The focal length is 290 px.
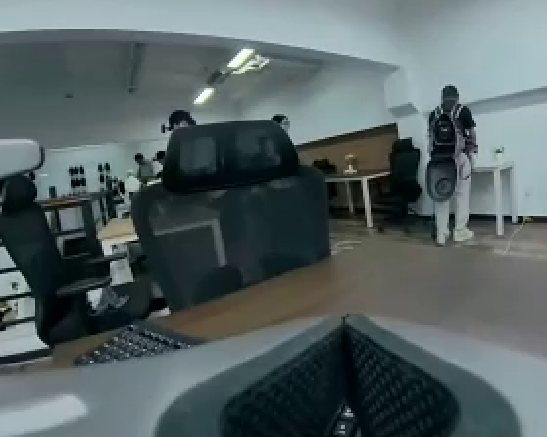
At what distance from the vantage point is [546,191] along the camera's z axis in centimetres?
244.1

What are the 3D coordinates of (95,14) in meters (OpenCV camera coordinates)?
(-1.419, -1.426, 1.826)

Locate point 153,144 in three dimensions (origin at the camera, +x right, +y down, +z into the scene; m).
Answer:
(-2.604, -1.519, 6.252)

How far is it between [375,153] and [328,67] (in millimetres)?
1827

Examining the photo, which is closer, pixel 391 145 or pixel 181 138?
pixel 181 138

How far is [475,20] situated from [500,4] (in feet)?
1.186

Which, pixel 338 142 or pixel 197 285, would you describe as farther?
pixel 338 142

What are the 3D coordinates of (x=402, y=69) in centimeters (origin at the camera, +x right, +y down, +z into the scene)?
(168.3, -199.0, 336.7)

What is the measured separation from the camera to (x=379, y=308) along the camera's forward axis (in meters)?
0.479

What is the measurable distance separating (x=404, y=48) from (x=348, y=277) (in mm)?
3979

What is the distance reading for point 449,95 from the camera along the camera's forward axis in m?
2.514

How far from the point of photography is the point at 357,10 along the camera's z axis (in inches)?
115.95

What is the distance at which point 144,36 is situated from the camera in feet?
6.899

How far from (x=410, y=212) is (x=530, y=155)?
1.947 m

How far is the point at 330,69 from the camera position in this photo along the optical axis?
4.765m

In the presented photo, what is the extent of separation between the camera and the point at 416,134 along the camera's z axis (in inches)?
143.69

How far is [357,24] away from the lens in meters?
2.955

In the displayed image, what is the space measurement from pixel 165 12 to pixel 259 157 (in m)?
2.105

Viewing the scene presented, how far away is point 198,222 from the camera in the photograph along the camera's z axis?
2.563ft

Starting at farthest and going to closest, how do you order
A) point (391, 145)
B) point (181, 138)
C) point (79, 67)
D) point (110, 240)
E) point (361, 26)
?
1. point (79, 67)
2. point (391, 145)
3. point (361, 26)
4. point (110, 240)
5. point (181, 138)

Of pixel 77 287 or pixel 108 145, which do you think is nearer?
pixel 77 287

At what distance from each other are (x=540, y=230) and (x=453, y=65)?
7.367ft

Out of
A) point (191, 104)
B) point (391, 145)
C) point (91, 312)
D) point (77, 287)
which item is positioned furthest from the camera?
point (191, 104)
